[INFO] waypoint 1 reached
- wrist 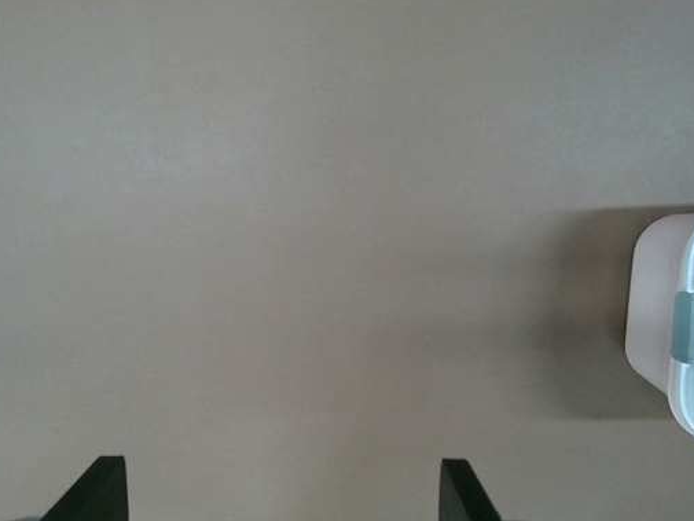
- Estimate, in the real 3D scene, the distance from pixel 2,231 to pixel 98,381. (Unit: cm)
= 21.6
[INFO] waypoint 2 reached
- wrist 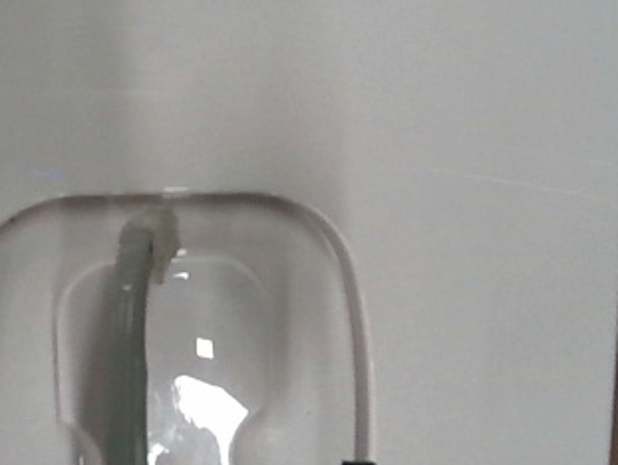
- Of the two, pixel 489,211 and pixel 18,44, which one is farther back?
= pixel 489,211
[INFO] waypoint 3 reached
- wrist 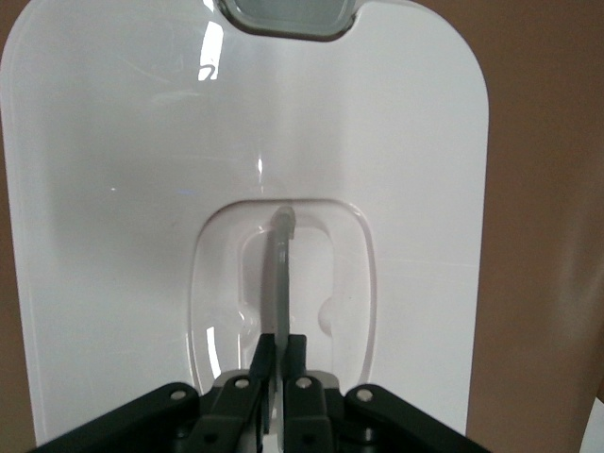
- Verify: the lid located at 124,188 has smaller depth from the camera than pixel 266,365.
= nope
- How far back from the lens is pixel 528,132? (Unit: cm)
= 43.7
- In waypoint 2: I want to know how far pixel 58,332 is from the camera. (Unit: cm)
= 16.5
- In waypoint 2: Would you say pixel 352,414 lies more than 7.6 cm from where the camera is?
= yep
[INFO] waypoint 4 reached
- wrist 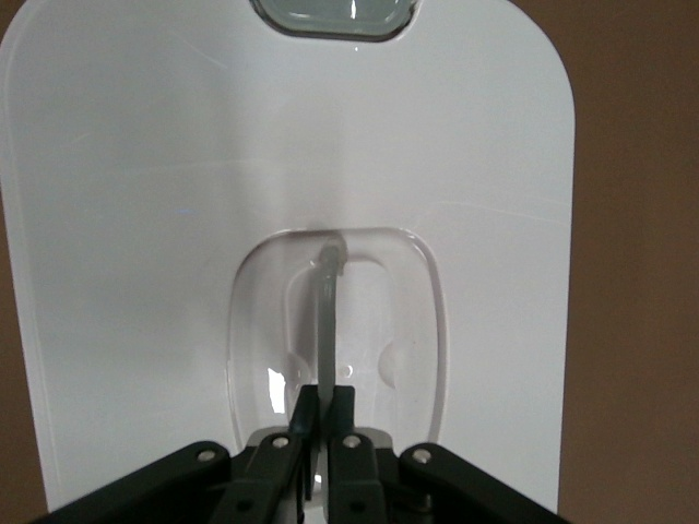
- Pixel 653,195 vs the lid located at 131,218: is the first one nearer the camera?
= nope
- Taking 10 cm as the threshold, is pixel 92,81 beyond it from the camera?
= yep
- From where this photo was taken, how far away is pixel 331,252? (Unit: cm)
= 16.8
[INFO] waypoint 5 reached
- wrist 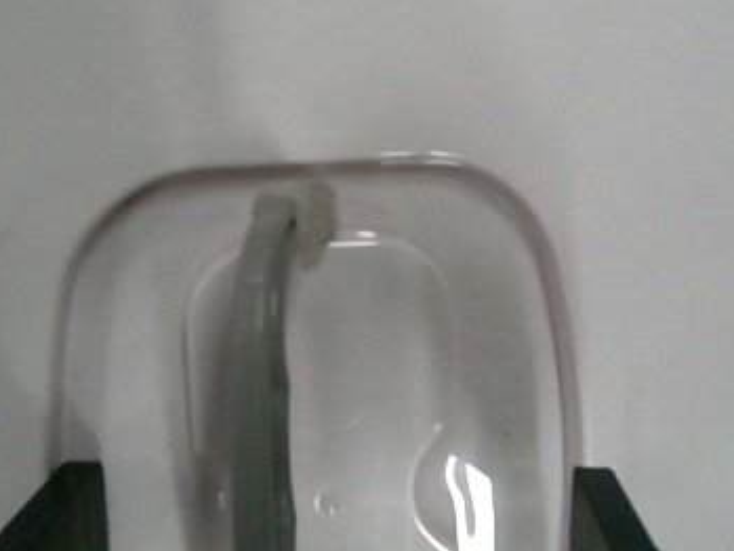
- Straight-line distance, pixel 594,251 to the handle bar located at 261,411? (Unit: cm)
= 7.3
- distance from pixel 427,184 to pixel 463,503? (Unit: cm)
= 6.7
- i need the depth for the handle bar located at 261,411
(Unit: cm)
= 15.7
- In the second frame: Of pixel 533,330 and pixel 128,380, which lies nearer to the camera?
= pixel 128,380
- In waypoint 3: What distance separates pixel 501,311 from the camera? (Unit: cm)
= 50.5
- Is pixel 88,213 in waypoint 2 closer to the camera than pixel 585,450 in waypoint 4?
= yep
